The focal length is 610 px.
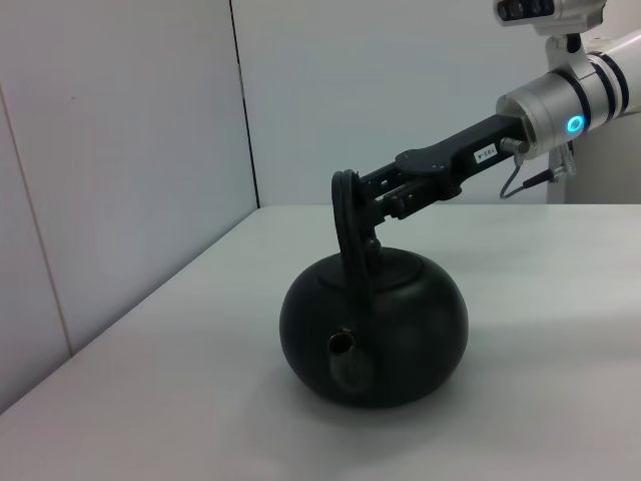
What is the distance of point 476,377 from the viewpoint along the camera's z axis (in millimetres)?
445

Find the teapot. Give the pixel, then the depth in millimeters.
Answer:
[376,330], 381 millimeters

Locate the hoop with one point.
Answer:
(349, 215)

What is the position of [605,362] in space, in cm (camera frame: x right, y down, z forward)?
(21.1, 8.6, 44.5)

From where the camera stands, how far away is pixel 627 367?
0.437 meters

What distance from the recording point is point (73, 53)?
0.543 metres

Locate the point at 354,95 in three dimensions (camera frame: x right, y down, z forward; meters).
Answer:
(0.054, -0.195, 0.810)

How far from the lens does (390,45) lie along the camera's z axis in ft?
2.534

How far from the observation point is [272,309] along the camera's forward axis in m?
0.587

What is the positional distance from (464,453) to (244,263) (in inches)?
15.40

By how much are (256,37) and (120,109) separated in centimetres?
27.8

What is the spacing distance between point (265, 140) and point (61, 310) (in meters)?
0.418

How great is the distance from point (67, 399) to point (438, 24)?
58.3cm

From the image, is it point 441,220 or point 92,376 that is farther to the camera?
point 441,220

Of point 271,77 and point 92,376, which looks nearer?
point 92,376

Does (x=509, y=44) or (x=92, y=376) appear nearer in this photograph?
(x=92, y=376)

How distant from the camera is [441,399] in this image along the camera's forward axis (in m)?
0.424

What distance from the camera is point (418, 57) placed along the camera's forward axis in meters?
0.769

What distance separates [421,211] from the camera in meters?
0.806
